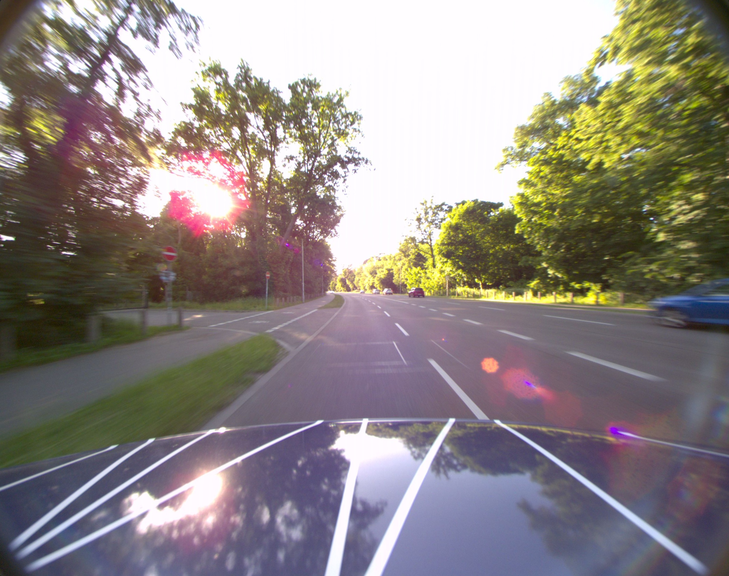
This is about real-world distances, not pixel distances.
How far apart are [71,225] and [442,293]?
43687 millimetres

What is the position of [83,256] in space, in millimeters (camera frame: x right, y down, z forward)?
(-7706, -946, 6984)

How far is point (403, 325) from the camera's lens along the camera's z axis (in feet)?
36.8

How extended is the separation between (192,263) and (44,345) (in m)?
25.8

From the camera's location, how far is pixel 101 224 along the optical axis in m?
7.06

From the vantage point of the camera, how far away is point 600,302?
18360 mm

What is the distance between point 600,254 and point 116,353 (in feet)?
95.0

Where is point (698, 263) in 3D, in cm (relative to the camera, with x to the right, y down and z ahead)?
(1541, -125, 1187)

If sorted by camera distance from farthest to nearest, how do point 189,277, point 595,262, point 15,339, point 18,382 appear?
1. point 189,277
2. point 595,262
3. point 15,339
4. point 18,382

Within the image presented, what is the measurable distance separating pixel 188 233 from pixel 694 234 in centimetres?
4875

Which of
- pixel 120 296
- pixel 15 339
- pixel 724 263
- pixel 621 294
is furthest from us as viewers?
pixel 621 294

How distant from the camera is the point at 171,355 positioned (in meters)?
6.78

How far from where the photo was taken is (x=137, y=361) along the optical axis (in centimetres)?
617

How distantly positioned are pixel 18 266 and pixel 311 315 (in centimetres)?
1221

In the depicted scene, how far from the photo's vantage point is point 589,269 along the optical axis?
828 inches

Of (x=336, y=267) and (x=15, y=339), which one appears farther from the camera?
(x=336, y=267)

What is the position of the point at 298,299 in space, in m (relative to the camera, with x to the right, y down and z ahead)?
(-9.04, 1.22, 34.47)

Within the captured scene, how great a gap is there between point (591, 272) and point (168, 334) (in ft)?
90.9

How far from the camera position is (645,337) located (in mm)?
6990

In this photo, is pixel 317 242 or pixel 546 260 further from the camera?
pixel 317 242

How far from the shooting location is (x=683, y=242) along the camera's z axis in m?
13.4

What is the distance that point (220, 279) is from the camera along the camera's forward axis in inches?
1054
